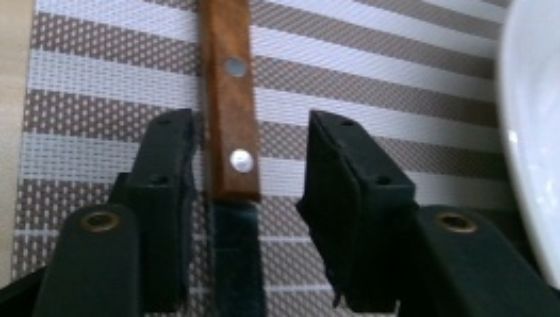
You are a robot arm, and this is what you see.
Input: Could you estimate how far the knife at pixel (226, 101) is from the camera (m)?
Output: It's about 0.106 metres away.
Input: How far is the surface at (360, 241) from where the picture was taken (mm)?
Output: Around 80 millimetres.
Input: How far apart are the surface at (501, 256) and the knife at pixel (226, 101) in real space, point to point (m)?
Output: My estimate is 0.063 metres.
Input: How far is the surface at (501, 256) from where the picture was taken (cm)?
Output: Around 6.8 centimetres.
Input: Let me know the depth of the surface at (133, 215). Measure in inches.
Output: About 2.7 inches from the camera.
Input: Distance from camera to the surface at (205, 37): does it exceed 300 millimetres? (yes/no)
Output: No
